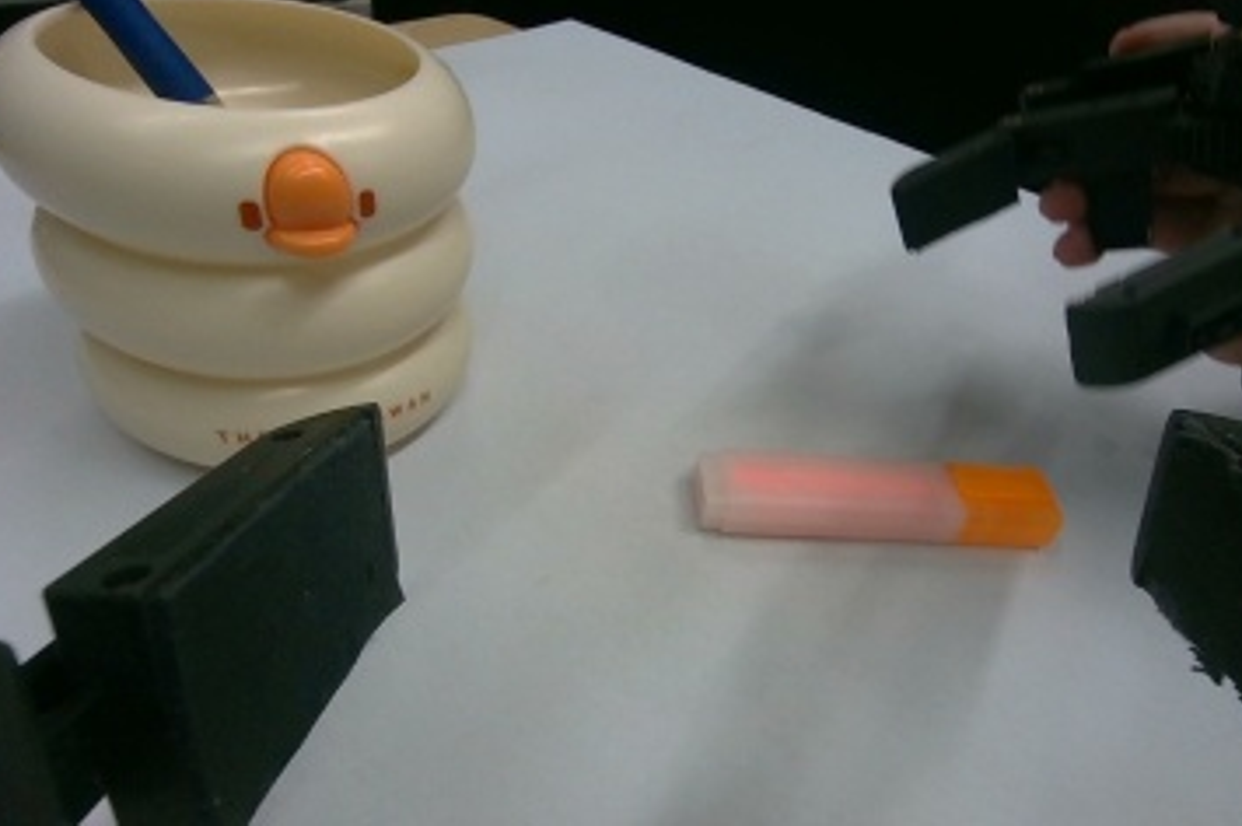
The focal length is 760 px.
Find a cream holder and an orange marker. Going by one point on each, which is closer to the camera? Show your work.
Cream holder: pixel (253, 222), depth ≈ 15.3 cm
Orange marker: pixel (771, 495), depth ≈ 22.1 cm
Depths: 15.3 < 22.1
Closer to the camera: cream holder
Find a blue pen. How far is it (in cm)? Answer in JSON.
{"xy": [127, 33], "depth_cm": 17.5}
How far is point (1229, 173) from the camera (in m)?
0.204
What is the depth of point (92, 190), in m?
0.148
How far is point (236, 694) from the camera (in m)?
0.066
